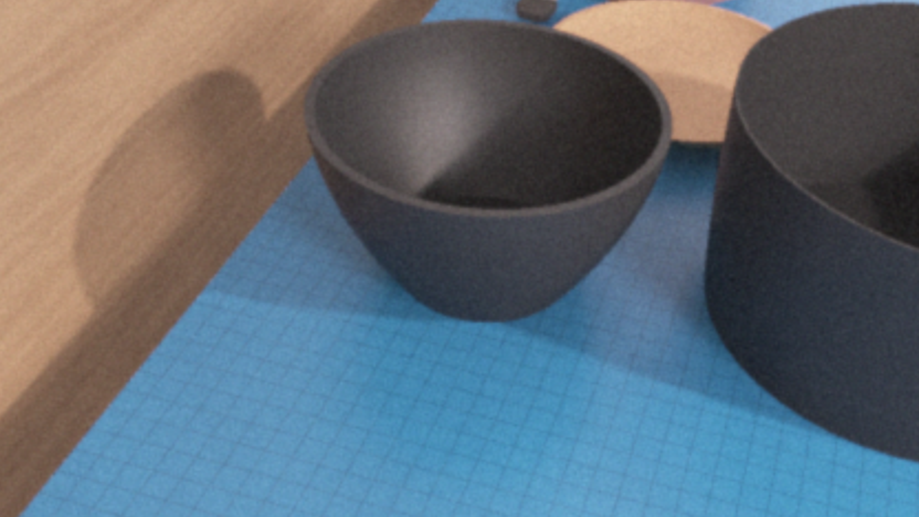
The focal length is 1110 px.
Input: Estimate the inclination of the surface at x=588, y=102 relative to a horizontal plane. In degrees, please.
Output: 73
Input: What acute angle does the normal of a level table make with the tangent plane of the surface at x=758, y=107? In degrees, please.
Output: 1
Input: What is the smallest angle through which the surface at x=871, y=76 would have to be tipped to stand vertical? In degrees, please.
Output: 1
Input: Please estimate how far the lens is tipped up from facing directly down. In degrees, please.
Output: 51
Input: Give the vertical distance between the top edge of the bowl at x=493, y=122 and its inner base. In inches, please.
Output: 2.7
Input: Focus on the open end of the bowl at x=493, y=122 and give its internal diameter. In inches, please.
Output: 5.0
